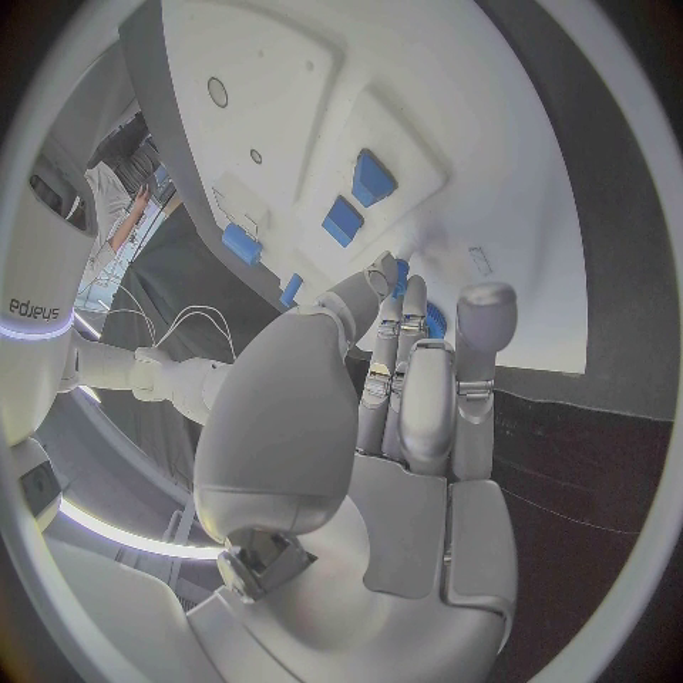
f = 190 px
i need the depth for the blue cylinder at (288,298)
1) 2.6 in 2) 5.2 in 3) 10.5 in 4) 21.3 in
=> 3
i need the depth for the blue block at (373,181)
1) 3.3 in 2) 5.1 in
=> 1
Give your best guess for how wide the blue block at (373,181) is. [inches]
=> 0.8 in
